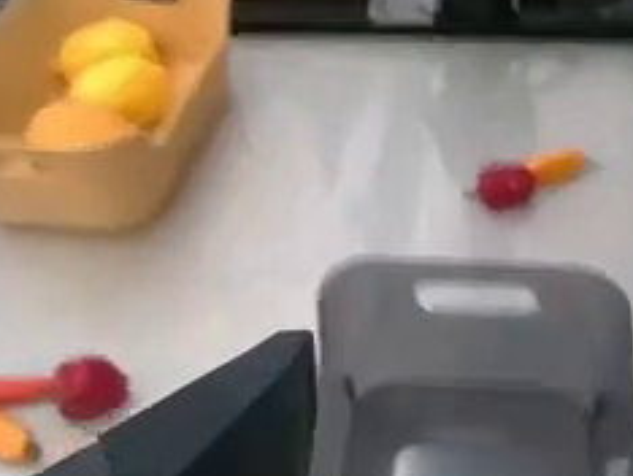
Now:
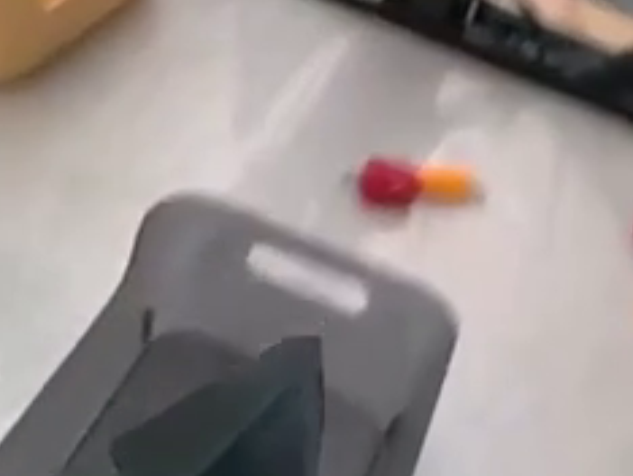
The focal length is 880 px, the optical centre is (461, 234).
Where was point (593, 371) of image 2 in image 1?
out of view
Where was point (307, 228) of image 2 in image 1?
[455, 252]
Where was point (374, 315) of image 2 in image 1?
[547, 310]
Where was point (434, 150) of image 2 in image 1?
[534, 138]
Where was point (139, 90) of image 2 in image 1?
[257, 185]
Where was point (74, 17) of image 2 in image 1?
[184, 141]
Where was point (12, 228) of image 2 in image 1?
[204, 345]
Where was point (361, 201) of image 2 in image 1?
[488, 209]
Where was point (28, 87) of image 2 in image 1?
[166, 219]
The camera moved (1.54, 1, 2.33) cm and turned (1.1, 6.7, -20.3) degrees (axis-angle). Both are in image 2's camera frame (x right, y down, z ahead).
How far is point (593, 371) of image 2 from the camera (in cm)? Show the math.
Same point in image 1: out of view, so can't triangulate
Depth ≈ 48.5 cm
